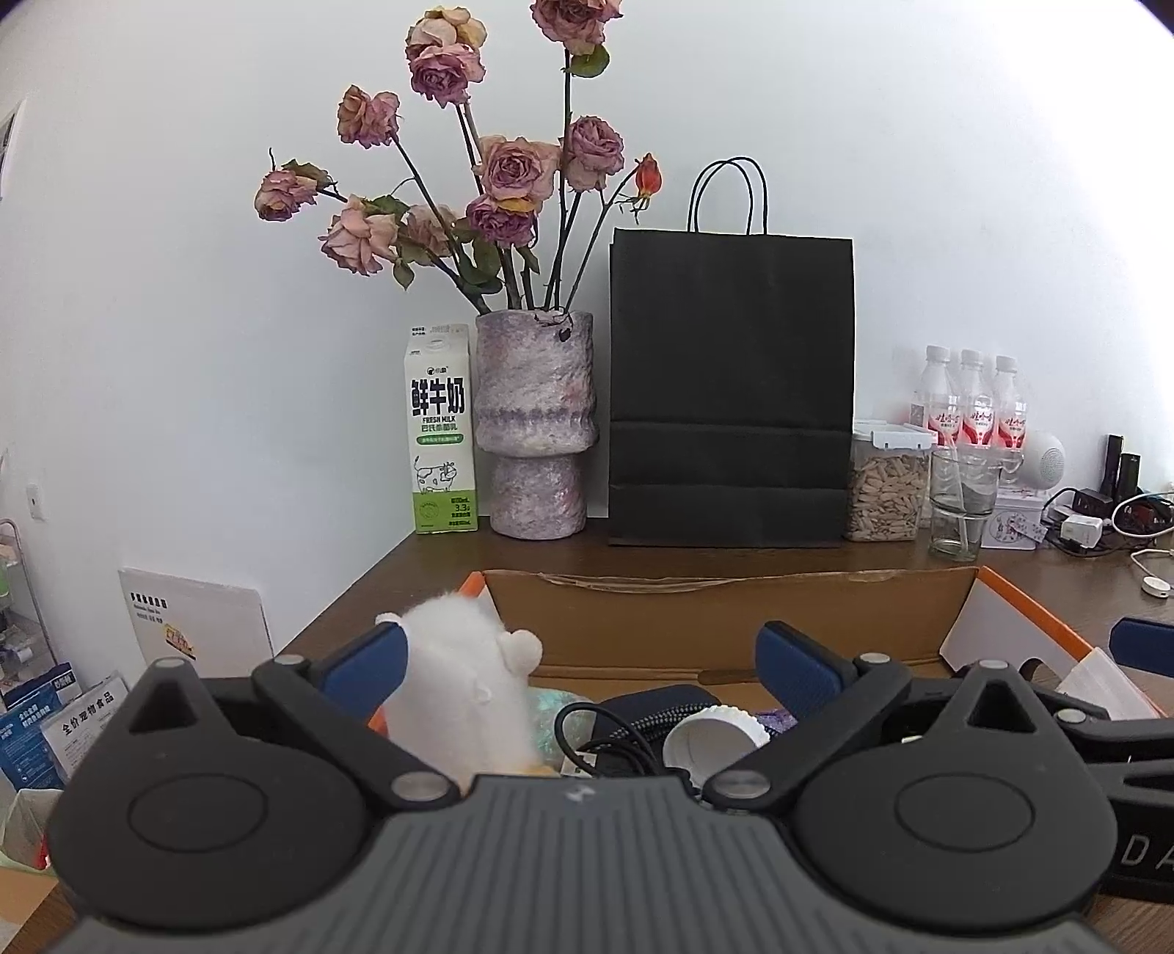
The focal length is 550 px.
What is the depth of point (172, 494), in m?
0.76
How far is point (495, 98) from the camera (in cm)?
57.3
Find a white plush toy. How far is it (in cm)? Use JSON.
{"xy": [463, 683], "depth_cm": 15.8}
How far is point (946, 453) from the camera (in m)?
0.51
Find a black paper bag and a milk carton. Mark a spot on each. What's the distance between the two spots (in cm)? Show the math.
Black paper bag: pixel (731, 390), depth ≈ 53.2 cm
Milk carton: pixel (441, 434), depth ≈ 58.6 cm
Gap in the image plane ≈ 30.7 cm
Depth gap = 58.6 - 53.2 = 5.4 cm
Distance = √(gap in the image plane² + depth gap²) = √(30.7² + 5.4²) = 31.2 cm
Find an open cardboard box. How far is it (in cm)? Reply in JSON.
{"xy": [727, 588], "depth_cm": 30.8}
